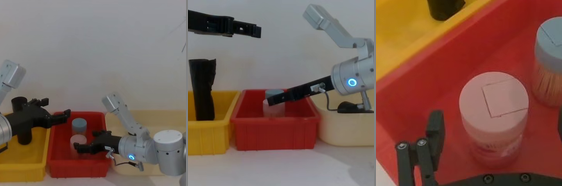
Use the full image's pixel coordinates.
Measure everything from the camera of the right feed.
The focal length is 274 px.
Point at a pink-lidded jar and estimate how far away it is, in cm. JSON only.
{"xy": [494, 119], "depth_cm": 18.1}
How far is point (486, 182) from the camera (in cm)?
11.0
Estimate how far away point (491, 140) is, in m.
0.184
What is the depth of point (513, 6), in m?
0.295
